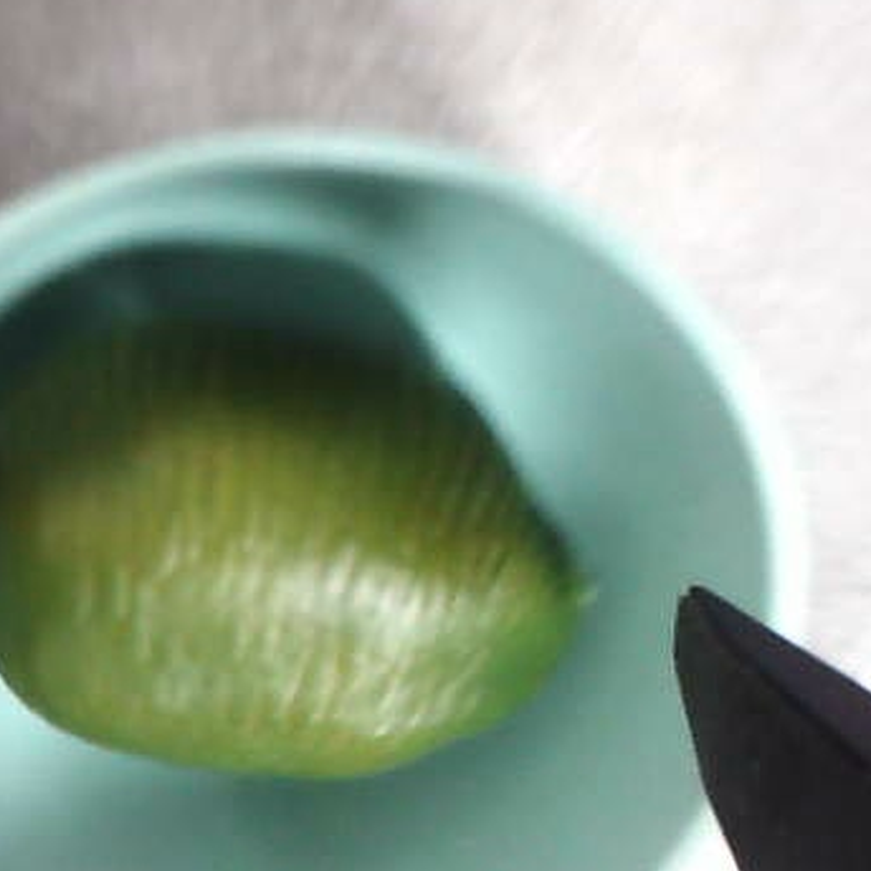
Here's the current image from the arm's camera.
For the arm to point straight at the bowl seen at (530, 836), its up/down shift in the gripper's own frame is 49 millimetres down.
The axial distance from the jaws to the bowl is 22 millimetres.
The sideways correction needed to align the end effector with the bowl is 26 millimetres right.
